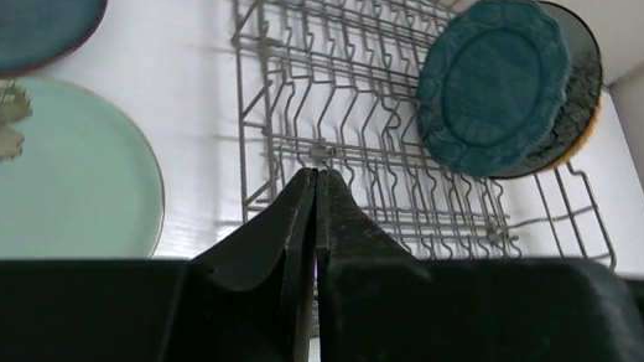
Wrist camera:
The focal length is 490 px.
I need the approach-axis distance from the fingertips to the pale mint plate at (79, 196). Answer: 11.0 cm
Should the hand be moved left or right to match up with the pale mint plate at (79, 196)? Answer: left
